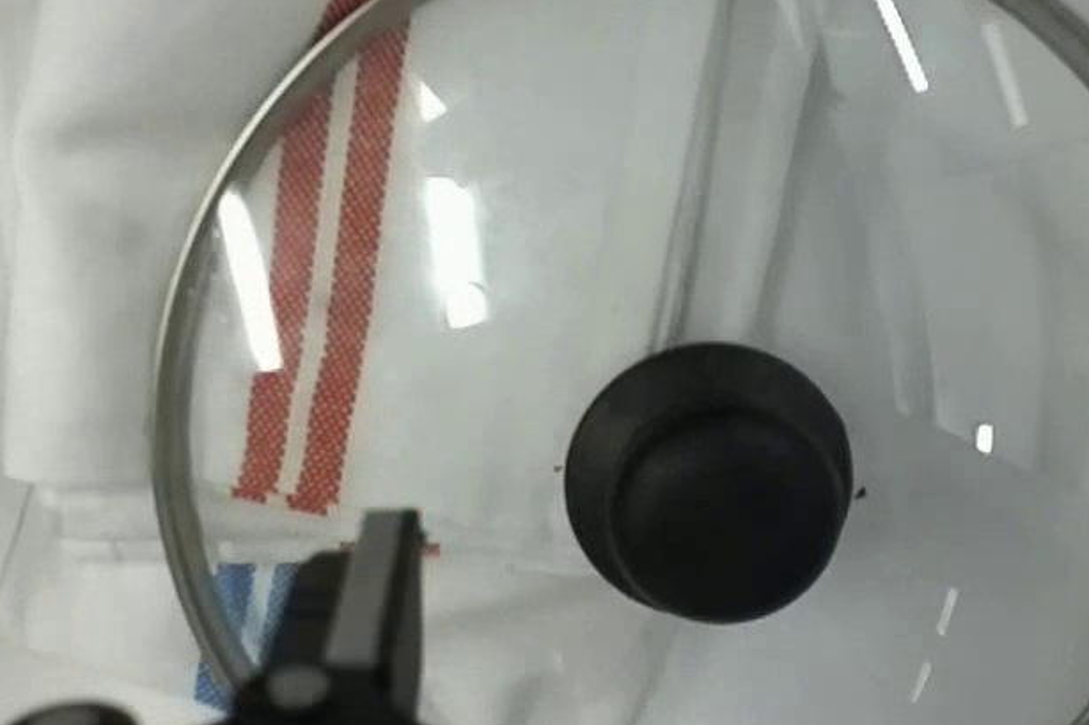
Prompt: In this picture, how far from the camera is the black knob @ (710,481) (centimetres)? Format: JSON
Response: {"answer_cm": 25.8}

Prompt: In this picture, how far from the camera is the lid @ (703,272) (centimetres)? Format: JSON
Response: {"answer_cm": 29.8}

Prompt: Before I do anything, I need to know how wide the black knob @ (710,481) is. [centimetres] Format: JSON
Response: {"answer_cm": 5.8}

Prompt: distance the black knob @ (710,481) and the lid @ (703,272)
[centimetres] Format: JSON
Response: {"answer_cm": 6.1}

